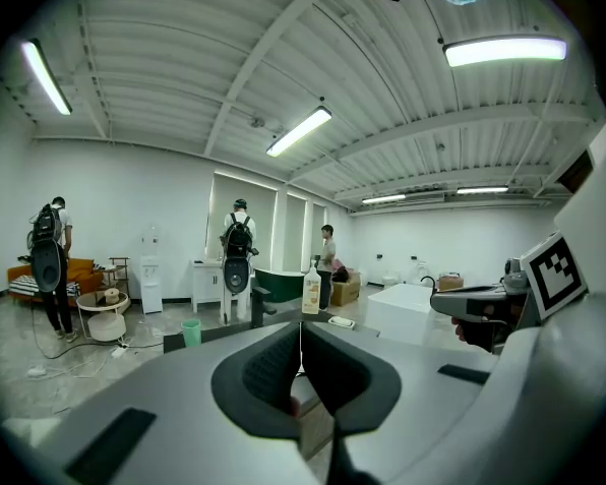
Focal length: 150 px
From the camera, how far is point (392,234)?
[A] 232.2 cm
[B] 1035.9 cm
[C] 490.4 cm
C

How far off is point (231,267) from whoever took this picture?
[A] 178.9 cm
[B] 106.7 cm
A

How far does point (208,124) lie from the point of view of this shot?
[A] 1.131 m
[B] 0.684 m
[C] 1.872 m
C

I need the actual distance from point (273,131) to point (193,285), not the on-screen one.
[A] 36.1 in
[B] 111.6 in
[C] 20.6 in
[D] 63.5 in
B

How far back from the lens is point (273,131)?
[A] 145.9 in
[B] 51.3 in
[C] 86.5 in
C

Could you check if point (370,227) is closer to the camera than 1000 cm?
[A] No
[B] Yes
B

